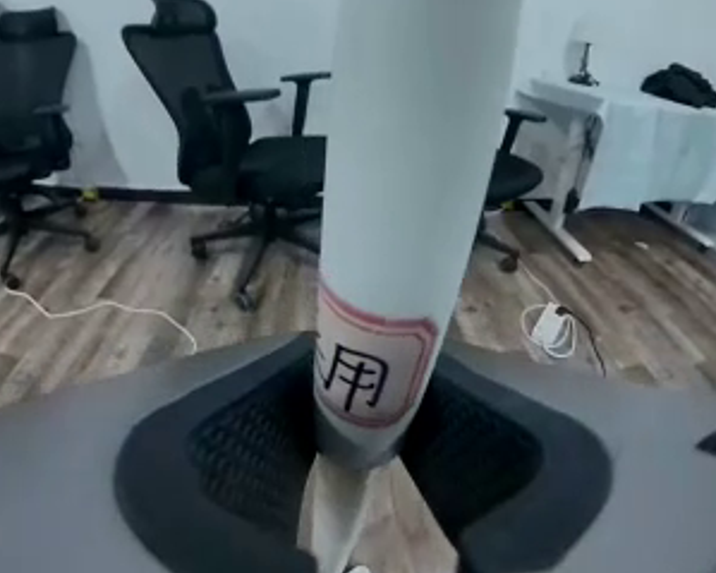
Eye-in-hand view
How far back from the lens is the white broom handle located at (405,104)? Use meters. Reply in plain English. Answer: 0.04 m or so.
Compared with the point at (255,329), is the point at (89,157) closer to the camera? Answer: no
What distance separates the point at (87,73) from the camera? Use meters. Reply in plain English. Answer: Estimated at 1.28 m.
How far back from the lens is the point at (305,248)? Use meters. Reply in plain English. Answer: It's roughly 1.42 m from the lens.
